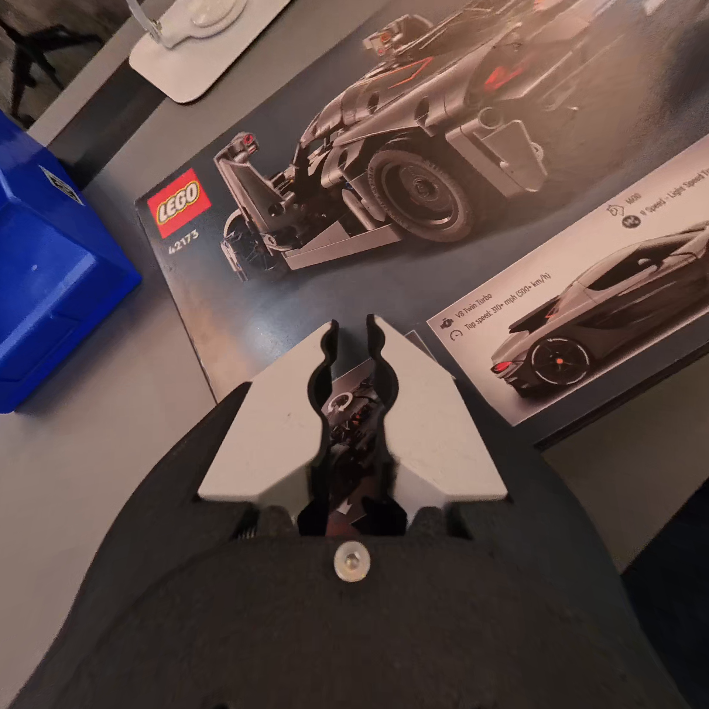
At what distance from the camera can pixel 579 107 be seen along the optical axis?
0.15m

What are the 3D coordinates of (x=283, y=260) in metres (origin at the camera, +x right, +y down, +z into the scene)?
(-0.041, -0.054, 0.170)

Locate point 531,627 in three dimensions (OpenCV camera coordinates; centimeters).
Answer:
(2.5, 3.9, 4.2)

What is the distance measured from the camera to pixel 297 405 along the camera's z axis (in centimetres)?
8.6

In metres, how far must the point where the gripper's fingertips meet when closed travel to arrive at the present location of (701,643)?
0.25

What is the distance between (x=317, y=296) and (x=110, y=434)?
238mm

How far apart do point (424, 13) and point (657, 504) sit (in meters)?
0.31

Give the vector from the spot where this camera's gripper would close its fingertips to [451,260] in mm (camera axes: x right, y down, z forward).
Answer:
(47, -30, -6)

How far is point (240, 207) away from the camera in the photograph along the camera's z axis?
185 millimetres

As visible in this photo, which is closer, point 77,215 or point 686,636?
point 686,636

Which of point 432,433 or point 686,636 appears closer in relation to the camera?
point 432,433

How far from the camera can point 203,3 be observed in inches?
13.85

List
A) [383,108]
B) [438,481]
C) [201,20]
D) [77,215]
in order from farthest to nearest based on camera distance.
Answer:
[201,20] → [77,215] → [383,108] → [438,481]

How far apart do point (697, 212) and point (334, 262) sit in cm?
15.7

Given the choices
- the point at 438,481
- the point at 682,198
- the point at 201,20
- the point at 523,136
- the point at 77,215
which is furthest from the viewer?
the point at 201,20

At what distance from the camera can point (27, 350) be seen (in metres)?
0.24

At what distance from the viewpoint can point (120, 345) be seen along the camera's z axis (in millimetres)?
277

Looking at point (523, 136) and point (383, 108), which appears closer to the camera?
point (523, 136)

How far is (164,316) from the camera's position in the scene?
0.27m

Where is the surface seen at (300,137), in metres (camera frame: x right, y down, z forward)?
(-0.034, -0.136, 0.185)

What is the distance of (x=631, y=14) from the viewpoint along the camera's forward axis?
149 millimetres

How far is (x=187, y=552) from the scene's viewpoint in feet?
0.18

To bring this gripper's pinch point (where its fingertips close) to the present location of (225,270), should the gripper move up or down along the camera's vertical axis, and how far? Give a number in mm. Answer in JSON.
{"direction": "up", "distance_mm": 35}

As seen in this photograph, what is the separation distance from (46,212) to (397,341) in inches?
10.84

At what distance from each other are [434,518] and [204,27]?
0.53 m

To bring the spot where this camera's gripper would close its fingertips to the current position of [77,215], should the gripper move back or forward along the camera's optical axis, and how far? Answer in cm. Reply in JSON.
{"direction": "forward", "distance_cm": 12.1}

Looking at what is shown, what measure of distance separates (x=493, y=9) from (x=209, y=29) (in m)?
0.34
